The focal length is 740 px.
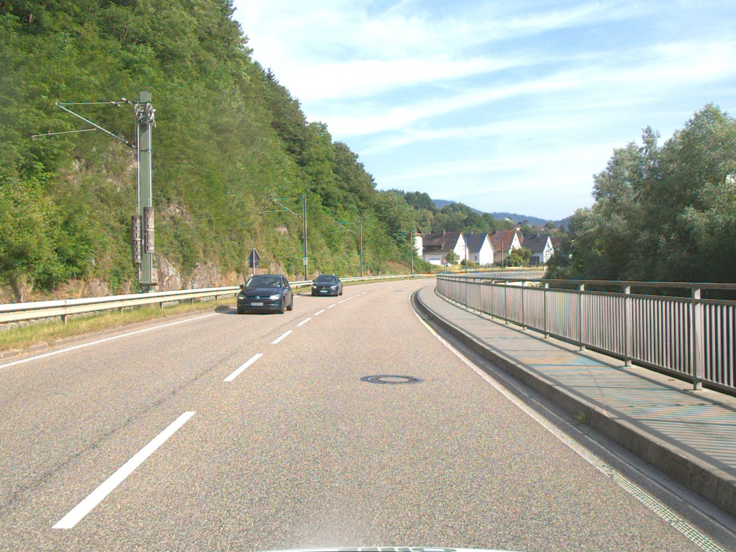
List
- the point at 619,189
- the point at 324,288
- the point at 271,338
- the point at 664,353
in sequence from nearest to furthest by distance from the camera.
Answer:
the point at 664,353 → the point at 271,338 → the point at 324,288 → the point at 619,189

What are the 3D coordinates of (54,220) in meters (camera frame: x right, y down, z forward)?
(-15.22, -2.59, 35.83)

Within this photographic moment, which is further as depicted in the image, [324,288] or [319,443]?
[324,288]

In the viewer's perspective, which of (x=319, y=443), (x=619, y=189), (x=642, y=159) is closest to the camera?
(x=319, y=443)

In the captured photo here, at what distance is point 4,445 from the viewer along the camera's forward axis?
21.2 feet

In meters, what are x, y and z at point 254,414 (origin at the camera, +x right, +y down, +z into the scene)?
(-1.26, 1.46, 8.18)

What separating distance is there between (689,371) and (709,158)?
49.0m

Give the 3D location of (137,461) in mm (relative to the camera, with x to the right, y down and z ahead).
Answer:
(-1877, 1435, 6022)

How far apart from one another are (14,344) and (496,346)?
899 centimetres

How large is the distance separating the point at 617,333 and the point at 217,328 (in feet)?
40.3

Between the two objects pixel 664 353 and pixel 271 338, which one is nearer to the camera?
pixel 664 353

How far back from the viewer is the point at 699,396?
27.3 feet

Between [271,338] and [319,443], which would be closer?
[319,443]

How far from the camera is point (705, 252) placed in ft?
155

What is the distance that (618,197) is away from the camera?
63694mm

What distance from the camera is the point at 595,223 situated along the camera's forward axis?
6358cm

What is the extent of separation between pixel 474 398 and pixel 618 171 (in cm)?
6020

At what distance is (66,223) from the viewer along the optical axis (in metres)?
36.6

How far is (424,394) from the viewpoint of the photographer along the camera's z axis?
9.64m

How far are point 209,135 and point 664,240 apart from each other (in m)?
36.8

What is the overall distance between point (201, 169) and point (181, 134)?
405cm

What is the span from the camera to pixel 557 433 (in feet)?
24.1

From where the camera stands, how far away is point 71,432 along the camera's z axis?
699cm
